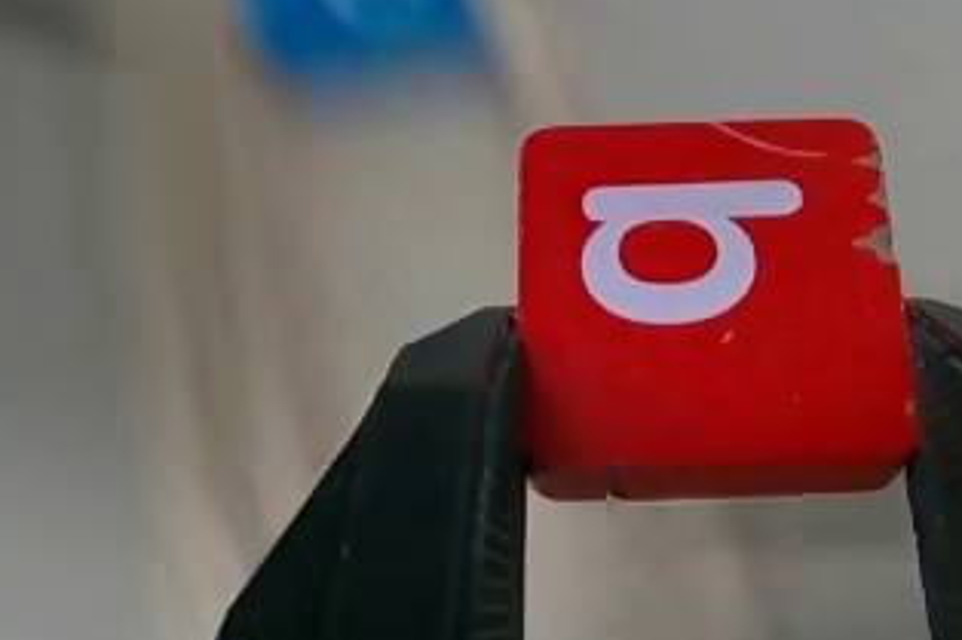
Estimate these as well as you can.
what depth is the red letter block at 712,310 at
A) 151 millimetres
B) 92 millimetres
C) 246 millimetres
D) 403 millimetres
B)
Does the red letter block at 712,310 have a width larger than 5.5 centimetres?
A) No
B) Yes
A)
